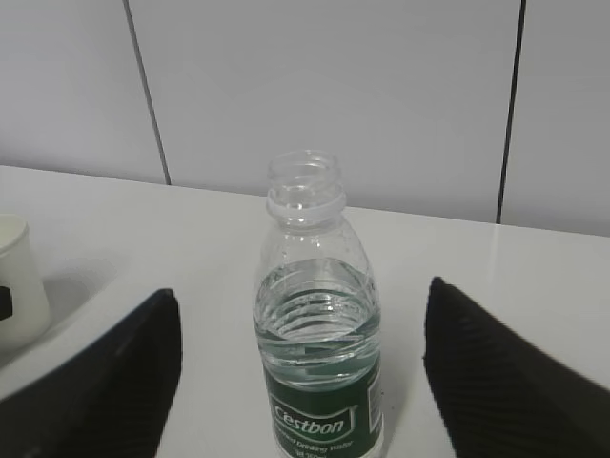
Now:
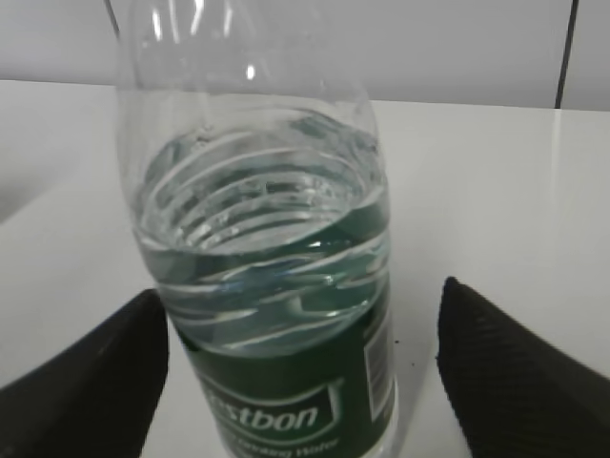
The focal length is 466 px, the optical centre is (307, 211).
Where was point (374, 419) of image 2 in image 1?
[371, 431]
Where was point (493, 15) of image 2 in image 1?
[450, 155]
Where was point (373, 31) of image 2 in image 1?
[364, 158]
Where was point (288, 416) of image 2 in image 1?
[328, 425]
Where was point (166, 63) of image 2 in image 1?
[200, 167]
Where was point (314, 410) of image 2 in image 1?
[341, 422]
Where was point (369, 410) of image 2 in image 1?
[368, 426]
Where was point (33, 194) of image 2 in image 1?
[107, 276]
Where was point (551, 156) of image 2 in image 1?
[490, 260]
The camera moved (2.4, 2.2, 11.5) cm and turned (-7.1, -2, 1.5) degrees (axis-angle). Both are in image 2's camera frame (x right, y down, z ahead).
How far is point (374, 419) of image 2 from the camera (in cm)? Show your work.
In image 1: (371, 431)
Lens distortion: small
Without the rotation = (371, 431) rotated by (7.1, 2, -1.5) degrees = (389, 363)
Disparity in y = 363 - 419 = -56 px
Pixels from centre = 363 - 211 = 152 px
Depth = (focal length * move down - pixels from centre * move ahead) / disparity = (466 * 2.2 - 152 * 11.5) / (-56) = (1025.2 - 1748) / (-56) = -722.8 / (-56) = 12.9 cm
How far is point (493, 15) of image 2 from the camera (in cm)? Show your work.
In image 1: (450, 155)
Lens distortion: small
Without the rotation = (450, 155) rotated by (7.1, 2, -1.5) degrees = (469, 90)
Disparity in y = 90 - 15 = 75 px
Pixels from centre = 90 - 211 = -121 px
Depth = (focal length * move down - pixels from centre * move ahead) / disparity = (466 * 2.2 - (-121) * 11.5) / 75 = (1025.2 - (-1391.5)) / 75 = 2416.7 / 75 = 32.2 cm
